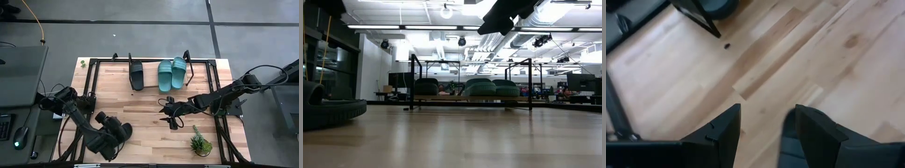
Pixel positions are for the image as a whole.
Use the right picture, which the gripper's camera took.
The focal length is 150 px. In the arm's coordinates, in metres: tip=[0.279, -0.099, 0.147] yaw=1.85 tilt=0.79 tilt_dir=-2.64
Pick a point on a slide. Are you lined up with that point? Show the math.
Slide: at (790, 142)
Going straight down, the gripper lands at: (783, 134)
Error right in the image ≈ 0.009 m
Error up in the image ≈ -0.014 m
Image right, in the arm's axes = (cos(yaw), sin(yaw)) = (cos(1.85), sin(1.85)) = (-0.276, 0.961)
Image up, in the arm's axes = (-sin(yaw), cos(yaw)) = (-0.961, -0.276)
Move = error right × image right + error up × image up = 0.009 × (-0.276, 0.961) + (-0.014) × (-0.961, -0.276) = (0.011, 0.013) m
New position = tip + move = (0.279, -0.099) + (0.011, 0.013) = (0.290, -0.086) m
Length of the move = √(0.011² + 0.013²) = 0.017 m
Lined up (within 0.02 m)? 0.017 < 0.02, so yes
